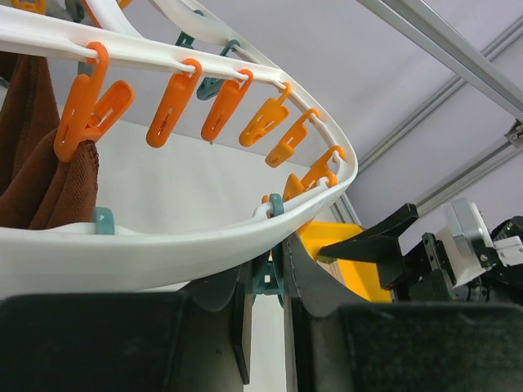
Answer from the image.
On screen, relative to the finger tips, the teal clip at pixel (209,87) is higher.
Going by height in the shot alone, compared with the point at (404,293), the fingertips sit higher.
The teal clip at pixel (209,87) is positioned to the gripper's left.
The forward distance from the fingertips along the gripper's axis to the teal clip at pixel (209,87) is 157 millimeters.
